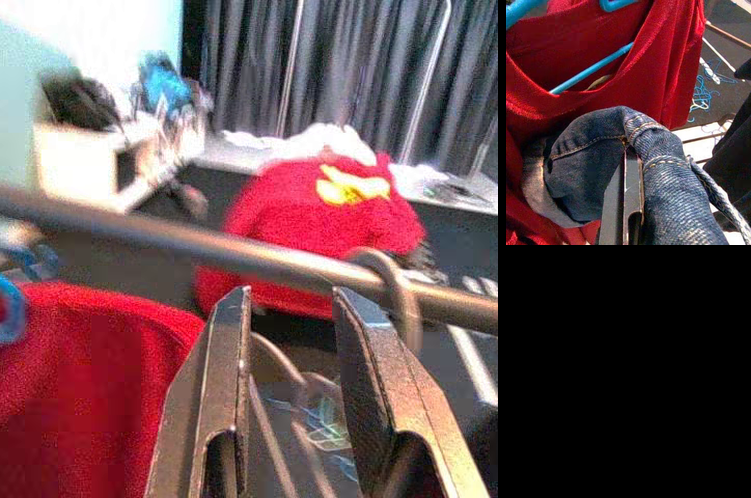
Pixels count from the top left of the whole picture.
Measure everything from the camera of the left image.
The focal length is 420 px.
lens-to-spot at 172,420 distance: 69 mm
closer to viewer the spot at 236,333 vs the spot at 191,471: the spot at 191,471
the spot at 361,340 distance to camera: 83 mm
the spot at 447,476 z-depth: 63 mm
the spot at 385,343 z-depth: 81 mm
estimated 3D distance, the spot at 191,471 to the spot at 361,340: 40 mm
